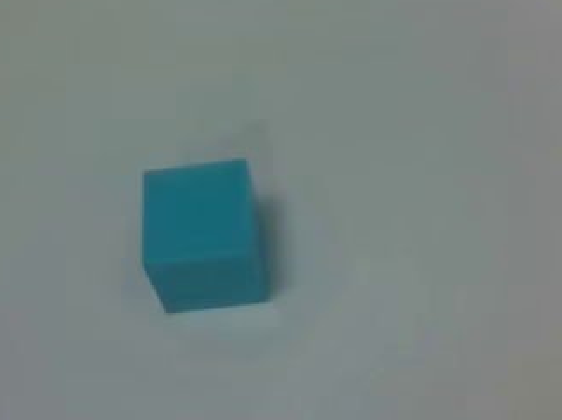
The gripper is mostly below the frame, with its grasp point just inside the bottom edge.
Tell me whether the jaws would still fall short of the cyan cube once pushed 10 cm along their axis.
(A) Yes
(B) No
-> A
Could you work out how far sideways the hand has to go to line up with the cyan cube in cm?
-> right 1.3 cm
